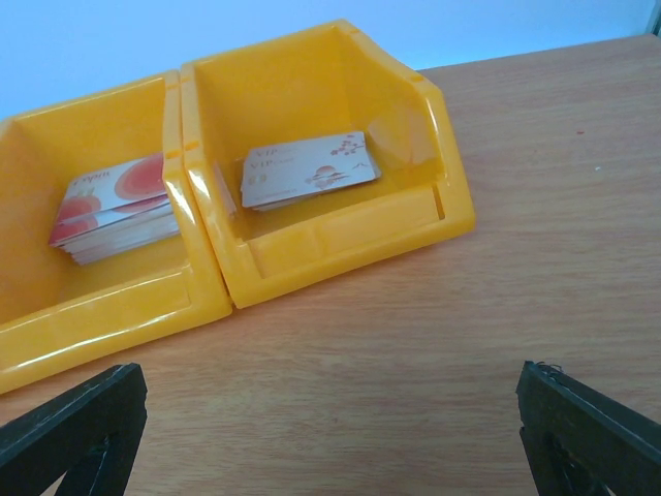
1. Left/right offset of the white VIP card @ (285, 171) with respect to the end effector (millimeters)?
31 mm to the left.
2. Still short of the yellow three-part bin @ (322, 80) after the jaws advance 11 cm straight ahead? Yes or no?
Yes.
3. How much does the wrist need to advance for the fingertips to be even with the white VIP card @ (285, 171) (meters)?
Approx. 0.202 m.
